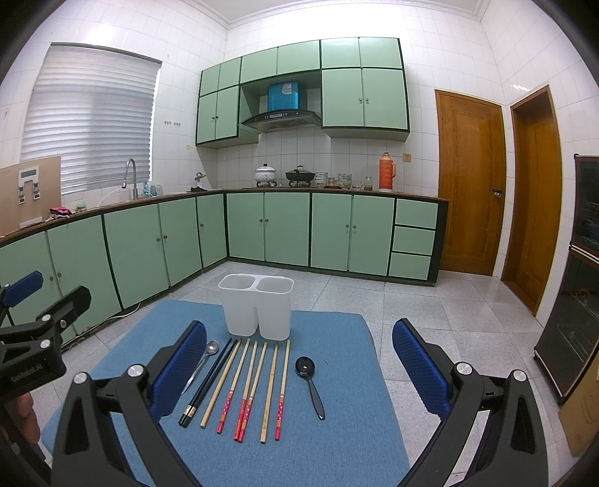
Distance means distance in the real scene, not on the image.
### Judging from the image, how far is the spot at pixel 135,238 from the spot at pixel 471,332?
Roughly 2.42 meters

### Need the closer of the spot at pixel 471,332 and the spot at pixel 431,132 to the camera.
The spot at pixel 471,332

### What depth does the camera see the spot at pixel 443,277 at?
Roughly 2.07 meters

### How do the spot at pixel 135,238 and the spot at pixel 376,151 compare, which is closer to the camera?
The spot at pixel 135,238

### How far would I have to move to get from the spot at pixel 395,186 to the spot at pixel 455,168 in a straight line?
Roughly 0.74 meters

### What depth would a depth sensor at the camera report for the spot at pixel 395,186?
Roughly 2.22 meters

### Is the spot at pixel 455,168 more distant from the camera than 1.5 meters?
Yes

